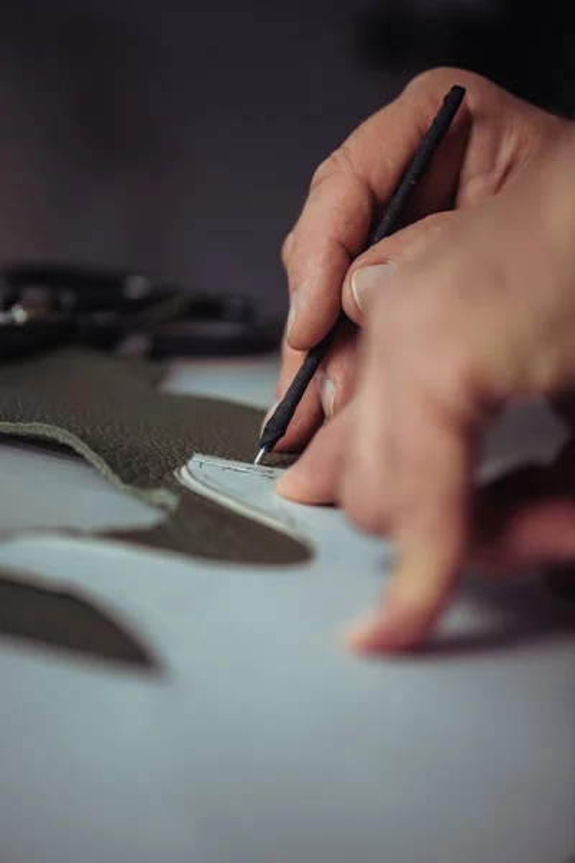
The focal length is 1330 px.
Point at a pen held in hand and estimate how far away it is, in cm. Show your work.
Position in the image: (375, 238)
Opposite edges: (258, 462), (462, 88)
Size in the image = sqrt((462 - 258)^2 + (462 - 88)^2) = 426 px
Physical size: about 12.5 cm
Distance from the camera = focal length * physical size / size in the image = 1330 * 12.5 / 426 = 39.0 cm
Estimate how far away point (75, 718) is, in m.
0.25
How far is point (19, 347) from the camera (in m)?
0.49
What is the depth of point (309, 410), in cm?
38.4
